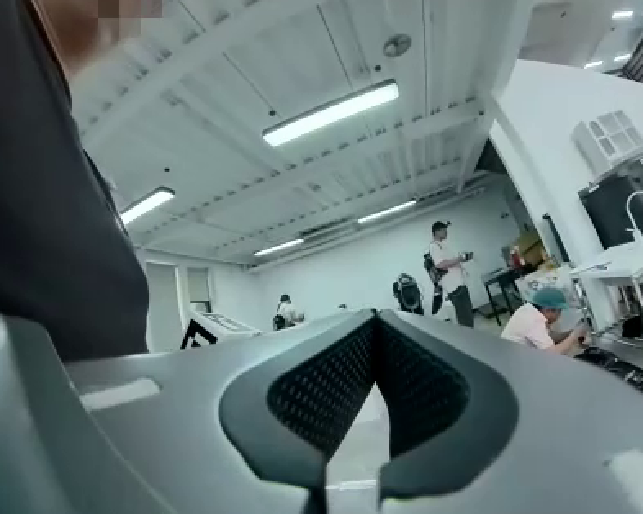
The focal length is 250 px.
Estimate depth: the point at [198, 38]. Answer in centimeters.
Maybe 113.1 centimeters.
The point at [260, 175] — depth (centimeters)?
Roughly 303.9 centimeters.
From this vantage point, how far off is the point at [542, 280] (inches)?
Close to 62.2 inches.
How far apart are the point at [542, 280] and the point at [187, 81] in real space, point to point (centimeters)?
I'd say 320.3 centimeters.
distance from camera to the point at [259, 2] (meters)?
The camera is 0.965 meters from the point at [259, 2].
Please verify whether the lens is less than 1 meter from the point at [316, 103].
no
